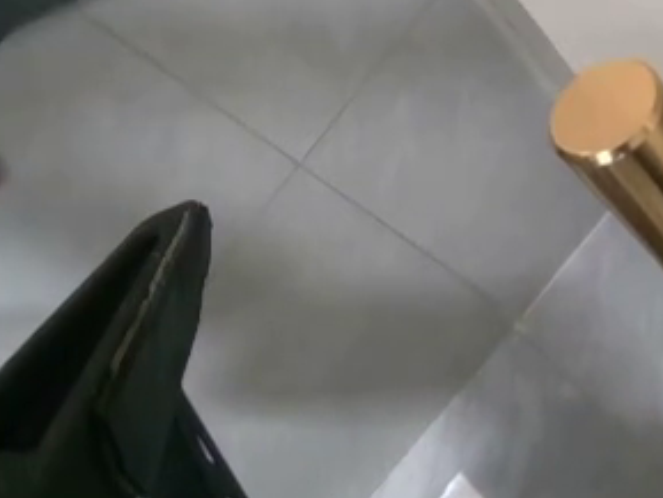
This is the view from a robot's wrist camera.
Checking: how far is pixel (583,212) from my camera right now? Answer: approximately 81.8 cm
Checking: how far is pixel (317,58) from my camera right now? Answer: approximately 58.6 cm
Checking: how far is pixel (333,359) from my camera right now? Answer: approximately 81.0 cm
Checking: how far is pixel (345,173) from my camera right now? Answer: approximately 66.5 cm
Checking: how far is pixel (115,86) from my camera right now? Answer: approximately 55.2 cm
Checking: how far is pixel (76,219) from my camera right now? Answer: approximately 60.7 cm
